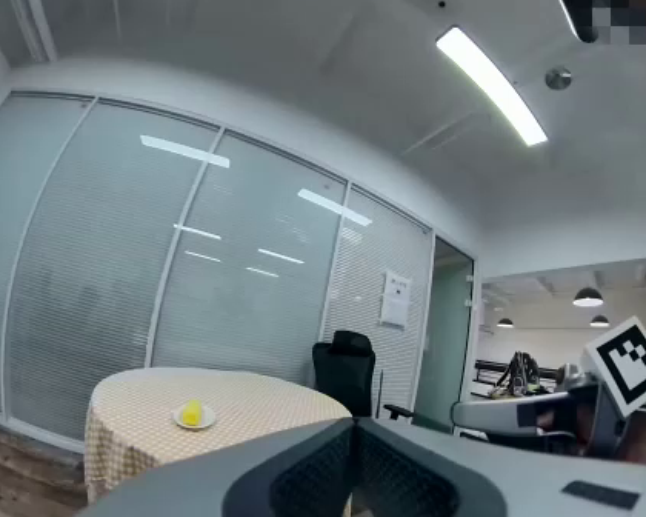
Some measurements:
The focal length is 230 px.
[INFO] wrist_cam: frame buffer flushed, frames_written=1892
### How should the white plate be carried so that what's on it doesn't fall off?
Keep it level and move slowly

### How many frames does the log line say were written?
The log line says 1892 frames were written.

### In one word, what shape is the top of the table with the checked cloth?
Round

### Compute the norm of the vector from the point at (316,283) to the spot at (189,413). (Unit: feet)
The point at (316,283) and the spot at (189,413) sit about 4.2 ft from each other.

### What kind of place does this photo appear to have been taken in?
An office

